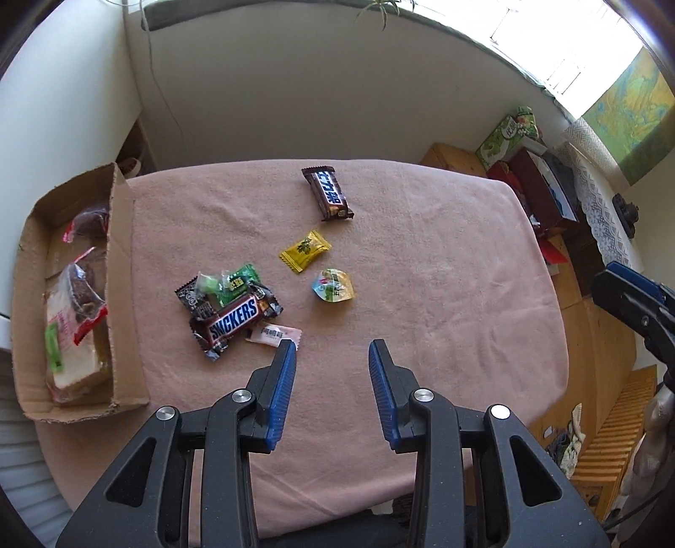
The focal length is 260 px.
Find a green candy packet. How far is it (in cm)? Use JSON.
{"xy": [236, 283], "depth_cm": 23.8}
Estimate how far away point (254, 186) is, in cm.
28.5
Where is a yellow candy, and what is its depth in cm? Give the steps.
Position in the image: (305, 250)
Endpoints: (287, 265), (322, 236)
Size in pixels = √((322 − 287)² + (265 − 236)²) = 45 px
Actual size ≈ 4.8 cm
Depth = focal length × actual size ÷ size in pixels = 260 × 4.8 ÷ 45 = 27.7 cm
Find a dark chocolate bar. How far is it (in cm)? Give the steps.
Position in the image: (329, 194)
Endpoints: (315, 199), (340, 187)
Size in pixels = √((340 − 315)² + (199 − 187)²) = 28 px
Actual size ≈ 3.1 cm
Depth = focal length × actual size ÷ size in pixels = 260 × 3.1 ÷ 28 = 28.8 cm
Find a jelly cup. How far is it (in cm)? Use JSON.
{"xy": [333, 286], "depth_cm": 24.5}
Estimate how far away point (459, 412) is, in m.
0.07
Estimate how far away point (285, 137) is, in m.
0.70
